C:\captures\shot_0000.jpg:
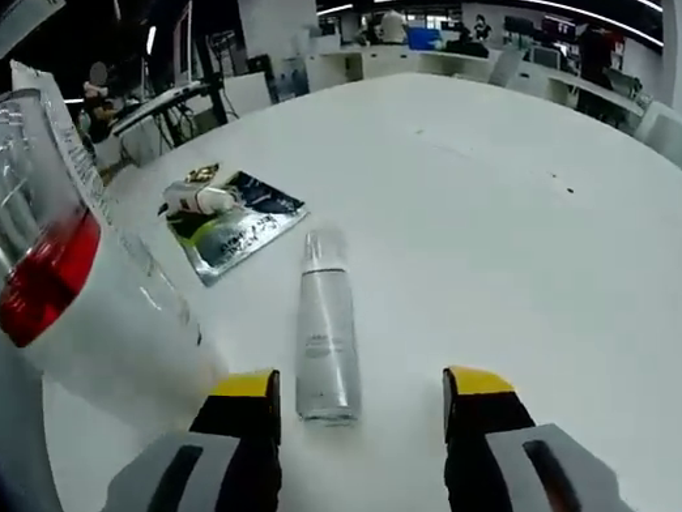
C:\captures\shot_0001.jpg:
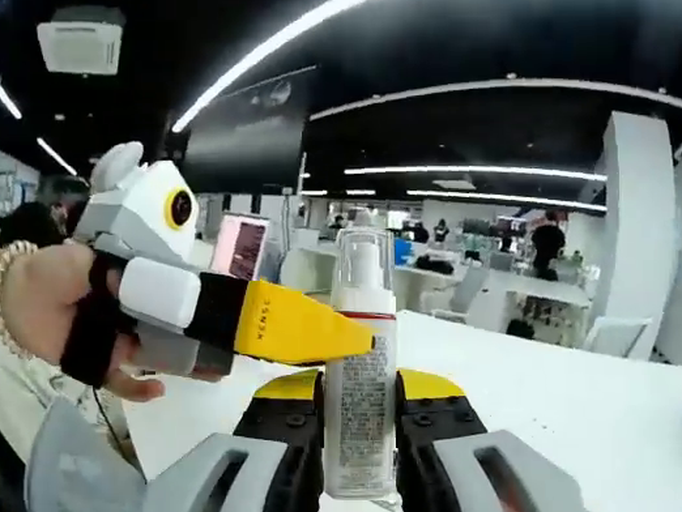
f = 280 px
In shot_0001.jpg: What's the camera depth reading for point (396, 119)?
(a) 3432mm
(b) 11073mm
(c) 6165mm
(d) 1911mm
a
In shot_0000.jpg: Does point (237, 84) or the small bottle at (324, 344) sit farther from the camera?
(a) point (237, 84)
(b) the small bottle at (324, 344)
a
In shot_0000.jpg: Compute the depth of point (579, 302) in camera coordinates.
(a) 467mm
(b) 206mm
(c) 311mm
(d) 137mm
d
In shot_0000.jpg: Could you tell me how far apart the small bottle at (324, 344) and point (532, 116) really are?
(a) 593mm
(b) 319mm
a
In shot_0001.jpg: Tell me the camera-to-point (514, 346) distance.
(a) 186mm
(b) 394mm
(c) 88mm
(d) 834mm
d
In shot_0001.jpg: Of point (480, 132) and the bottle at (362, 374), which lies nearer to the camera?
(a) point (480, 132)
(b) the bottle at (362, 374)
b
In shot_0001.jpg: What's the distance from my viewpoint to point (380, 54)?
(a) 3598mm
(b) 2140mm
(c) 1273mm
b
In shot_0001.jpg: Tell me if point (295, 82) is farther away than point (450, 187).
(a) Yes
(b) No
b
